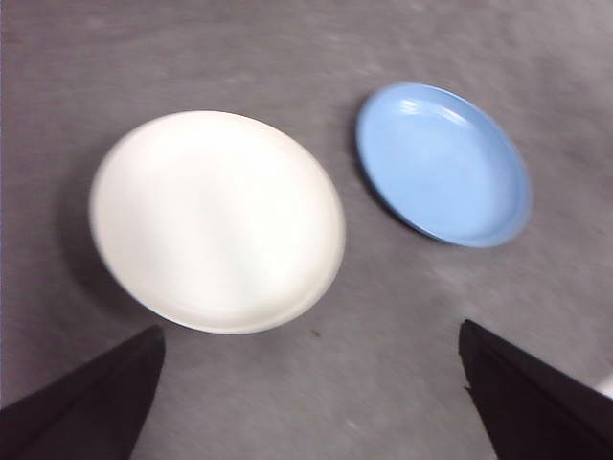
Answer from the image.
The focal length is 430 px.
Along the gripper's forward direction, how far do the fingertips have left to the blue plate near column 439, row 160?
Roughly 15.2 inches.
How far forward of the tool tip is the white plate near column 217, row 220, along the tool axis?
Roughly 10.1 inches.
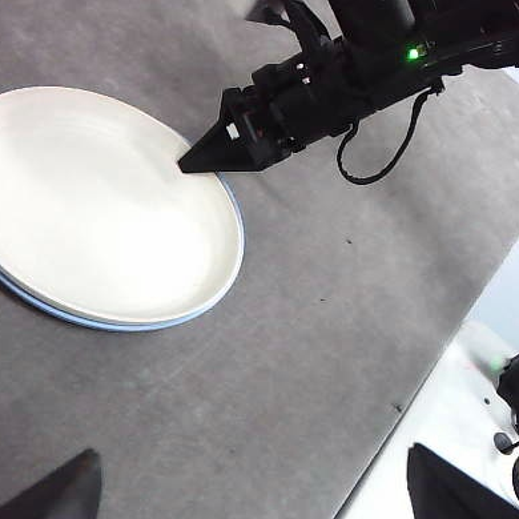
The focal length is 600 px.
Along the gripper's forward direction, how far do the fingertips have left to the white plate near column 76, row 201?
Roughly 13.3 inches.
